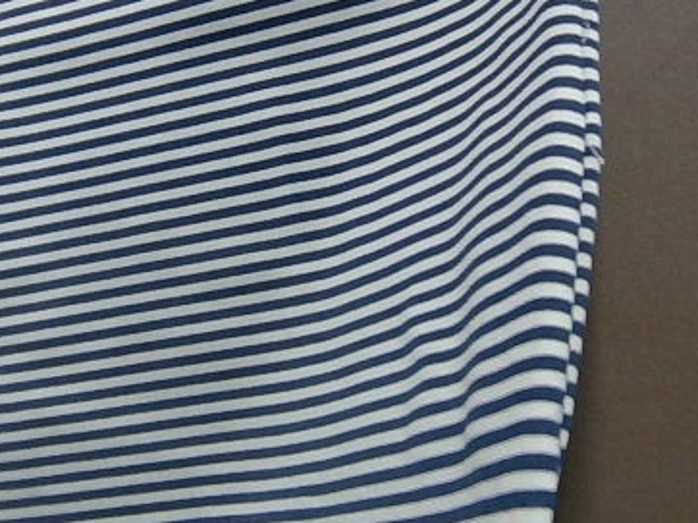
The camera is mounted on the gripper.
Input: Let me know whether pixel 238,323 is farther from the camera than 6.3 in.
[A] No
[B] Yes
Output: [B]
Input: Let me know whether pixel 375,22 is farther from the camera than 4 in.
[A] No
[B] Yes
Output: [B]
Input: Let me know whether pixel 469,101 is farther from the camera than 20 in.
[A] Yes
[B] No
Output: [B]
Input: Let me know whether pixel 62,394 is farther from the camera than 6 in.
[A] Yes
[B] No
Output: [A]
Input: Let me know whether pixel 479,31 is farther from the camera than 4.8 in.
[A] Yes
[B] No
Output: [A]
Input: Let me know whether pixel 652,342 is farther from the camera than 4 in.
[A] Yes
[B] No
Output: [A]
